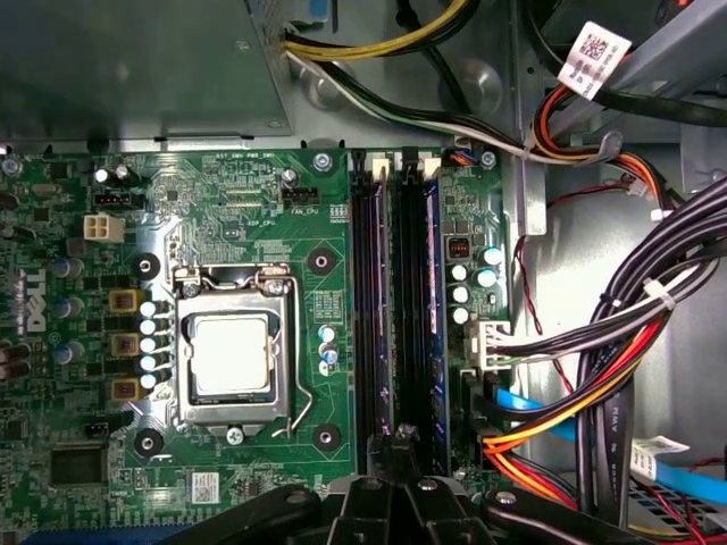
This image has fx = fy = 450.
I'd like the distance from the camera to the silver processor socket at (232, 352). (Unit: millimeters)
188 mm
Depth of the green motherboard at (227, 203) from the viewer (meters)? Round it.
0.20 m
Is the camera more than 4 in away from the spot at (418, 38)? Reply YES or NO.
YES
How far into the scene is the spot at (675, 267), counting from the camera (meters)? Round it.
0.15 m
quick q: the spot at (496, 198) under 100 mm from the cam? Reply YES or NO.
NO
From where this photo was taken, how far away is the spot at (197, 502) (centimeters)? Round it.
19 cm
